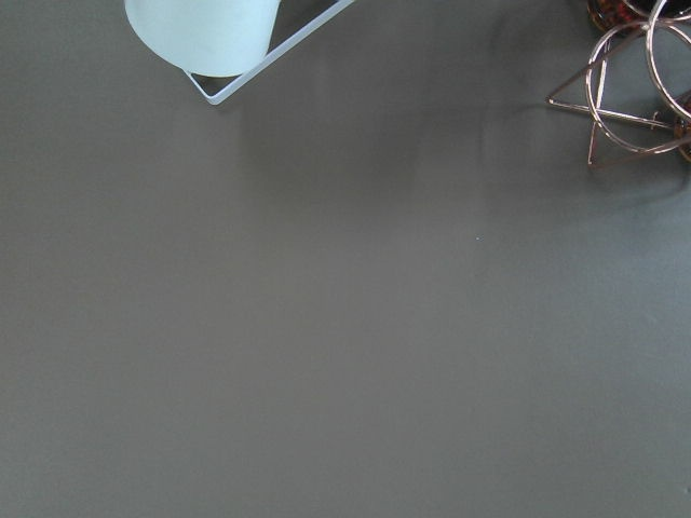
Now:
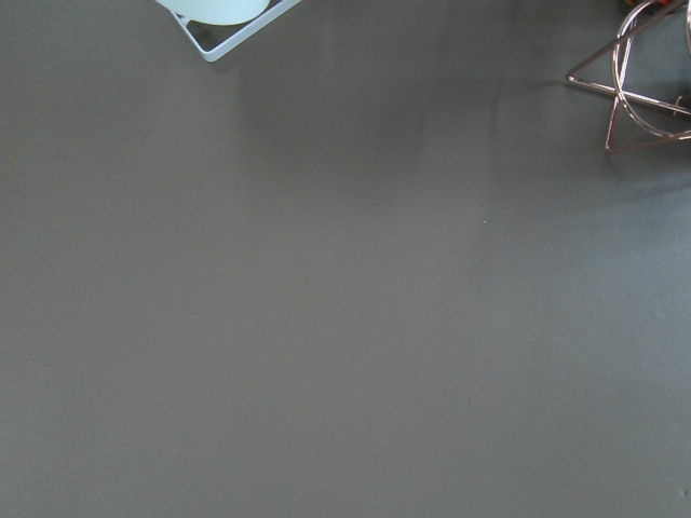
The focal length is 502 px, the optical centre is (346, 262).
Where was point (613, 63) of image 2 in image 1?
[587, 86]
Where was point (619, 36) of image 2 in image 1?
[590, 61]
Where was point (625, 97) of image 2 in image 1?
[601, 117]
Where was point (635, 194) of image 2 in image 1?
[619, 205]
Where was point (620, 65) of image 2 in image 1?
[595, 86]
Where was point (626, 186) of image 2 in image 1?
[610, 197]
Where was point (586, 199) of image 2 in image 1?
[572, 212]
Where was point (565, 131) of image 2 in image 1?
[548, 150]
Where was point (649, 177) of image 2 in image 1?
[632, 188]
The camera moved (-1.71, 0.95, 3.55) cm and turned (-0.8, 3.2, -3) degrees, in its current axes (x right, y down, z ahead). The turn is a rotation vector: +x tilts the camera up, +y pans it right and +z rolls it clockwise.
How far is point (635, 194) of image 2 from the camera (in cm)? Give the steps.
Same point in image 1: (619, 205)
Lens distortion: small
Corrected for the turn = (619, 205) rotated by (0.8, -3.2, 3) degrees = (587, 213)
Parallax in x = 587 - 635 = -48 px
Pixels from centre = 587 - 346 = 241 px
Depth = (focal length × move right - pixels from centre × move ahead) / parallax = (502 × (-1.71) - 241 × 3.55) / (-48) = (-858.42 - 855.55) / (-48) = -1713.97 / (-48) = 35.7 cm
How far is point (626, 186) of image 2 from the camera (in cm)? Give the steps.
Same point in image 1: (610, 197)
Lens distortion: small
Corrected for the turn = (610, 197) rotated by (0.8, -3.2, 3) degrees = (579, 205)
Parallax in x = 579 - 626 = -47 px
Pixels from centre = 579 - 346 = 233 px
Depth = (focal length × move right - pixels from centre × move ahead) / parallax = (502 × (-1.71) - 233 × 3.55) / (-47) = (-858.42 - 827.15) / (-47) = -1685.57 / (-47) = 35.9 cm
